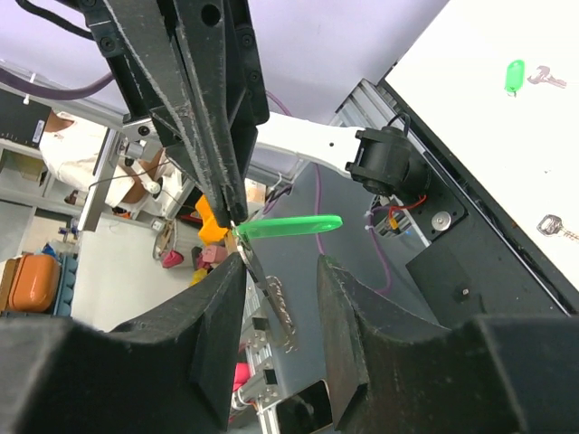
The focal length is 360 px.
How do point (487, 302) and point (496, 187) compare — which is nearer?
point (487, 302)

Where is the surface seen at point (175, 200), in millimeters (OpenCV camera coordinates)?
(-436, -60, 1381)

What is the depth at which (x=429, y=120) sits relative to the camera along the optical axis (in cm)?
59.4

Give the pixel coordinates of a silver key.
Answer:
(273, 306)

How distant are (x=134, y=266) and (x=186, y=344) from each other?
2746mm

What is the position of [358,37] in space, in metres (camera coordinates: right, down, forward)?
(0.137, -0.343, 0.681)

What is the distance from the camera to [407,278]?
1.801 feet

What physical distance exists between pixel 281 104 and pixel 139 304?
2.088 m

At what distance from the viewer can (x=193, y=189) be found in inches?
54.95

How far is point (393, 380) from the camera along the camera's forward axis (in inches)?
2.06

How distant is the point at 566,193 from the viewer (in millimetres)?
411

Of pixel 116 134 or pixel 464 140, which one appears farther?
pixel 116 134

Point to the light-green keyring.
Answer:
[294,225]

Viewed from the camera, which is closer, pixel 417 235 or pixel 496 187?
pixel 496 187

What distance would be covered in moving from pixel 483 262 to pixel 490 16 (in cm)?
38.7

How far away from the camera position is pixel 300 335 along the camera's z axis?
70.5cm

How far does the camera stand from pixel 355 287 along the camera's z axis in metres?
0.104

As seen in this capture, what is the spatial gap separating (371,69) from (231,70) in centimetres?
64.6

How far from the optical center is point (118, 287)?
7.819 ft
